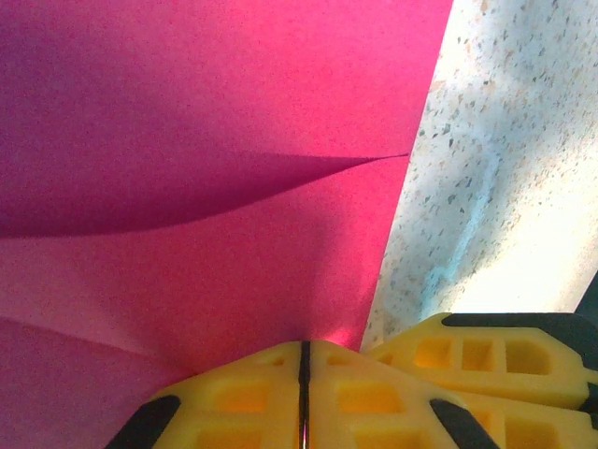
**How far off is point (x=24, y=198) from point (x=482, y=314)? Answer in cm. Reply in plain English.**
Straight line: 11.5 cm.

**Tell me how far into the scene point (x=482, y=314) sits, measured from the camera. Answer in cm. Reply in plain English.**
Its depth is about 11.0 cm.

**How far away from the viewer does point (x=24, y=198) sit? Answer in cm. Reply in plain English.**
4.2 cm, roughly.

**what is distance of point (x=307, y=253) to the camera
Answer in cm. Reply in plain English.**
That's 7.8 cm.

**Depth ordering question: point (x=27, y=210) in front of point (x=500, y=326) relative to the camera? Return a boolean.**
true

